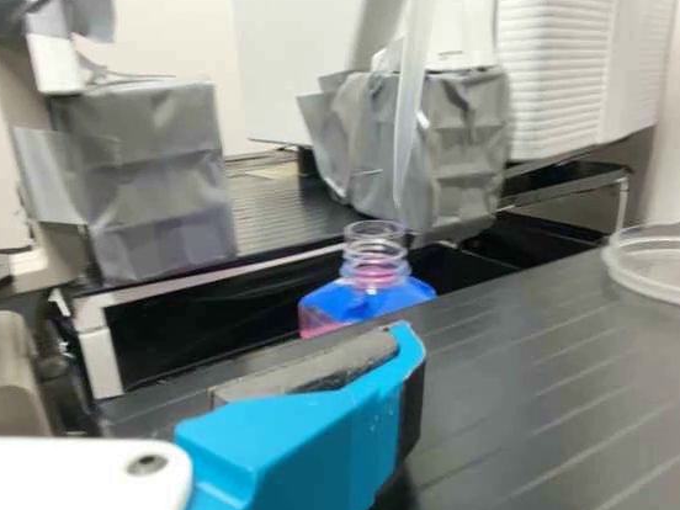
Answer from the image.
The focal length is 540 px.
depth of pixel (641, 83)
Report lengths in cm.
57.3 centimetres.
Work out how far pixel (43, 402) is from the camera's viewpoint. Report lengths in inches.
Approximately 13.2 inches.
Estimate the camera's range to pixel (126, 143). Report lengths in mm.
Depth: 309 millimetres.
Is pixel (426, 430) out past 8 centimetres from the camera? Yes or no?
Yes
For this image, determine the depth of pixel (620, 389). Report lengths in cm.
20.3 centimetres, roughly.
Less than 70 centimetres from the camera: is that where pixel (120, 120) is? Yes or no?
Yes
